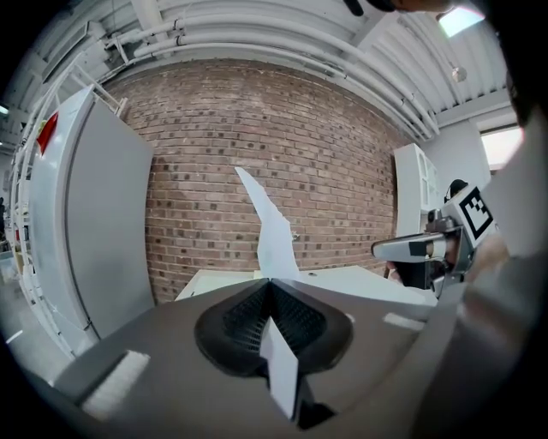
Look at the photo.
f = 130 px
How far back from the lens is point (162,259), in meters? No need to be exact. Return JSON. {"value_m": 0.68}
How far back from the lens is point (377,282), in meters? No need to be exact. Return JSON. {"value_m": 0.65}
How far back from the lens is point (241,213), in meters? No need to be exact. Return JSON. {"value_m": 0.78}
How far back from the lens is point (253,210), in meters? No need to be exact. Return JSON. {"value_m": 0.80}
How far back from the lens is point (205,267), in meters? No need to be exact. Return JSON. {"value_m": 0.74}
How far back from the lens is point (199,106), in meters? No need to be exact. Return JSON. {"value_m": 0.69}
